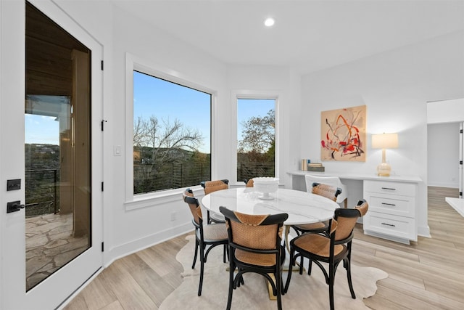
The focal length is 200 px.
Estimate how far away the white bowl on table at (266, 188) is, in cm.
194.9
